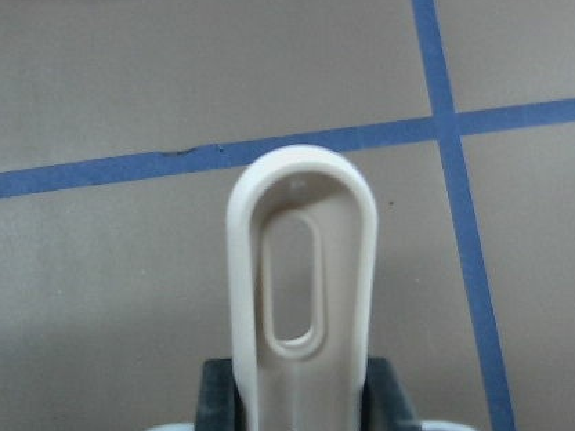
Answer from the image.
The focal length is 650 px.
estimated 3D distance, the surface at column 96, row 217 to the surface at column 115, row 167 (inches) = 0.8
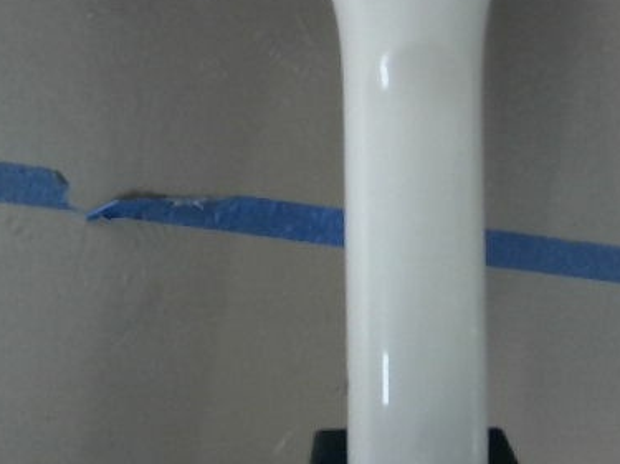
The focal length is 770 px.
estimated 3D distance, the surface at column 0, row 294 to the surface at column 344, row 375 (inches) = 3.5
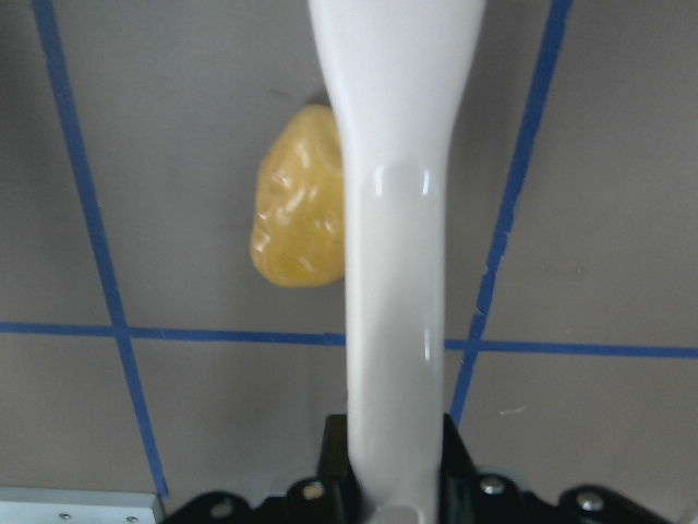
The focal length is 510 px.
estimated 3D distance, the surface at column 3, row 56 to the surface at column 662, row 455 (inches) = 20.6
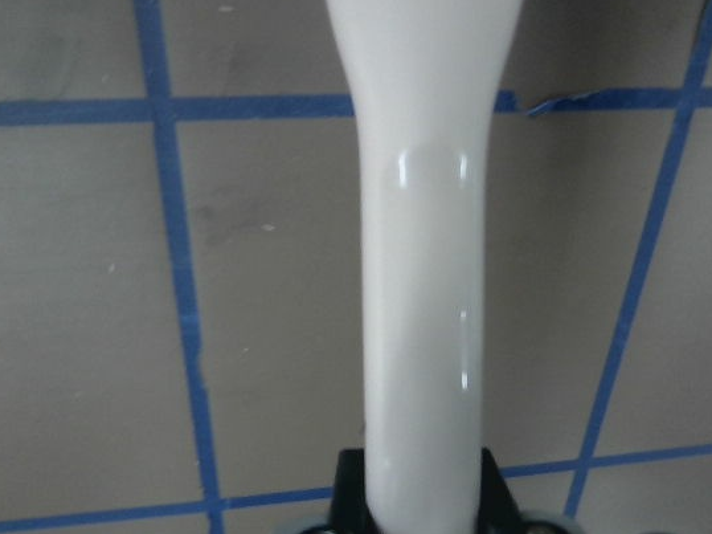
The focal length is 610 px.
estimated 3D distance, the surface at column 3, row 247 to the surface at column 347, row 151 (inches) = 6.3
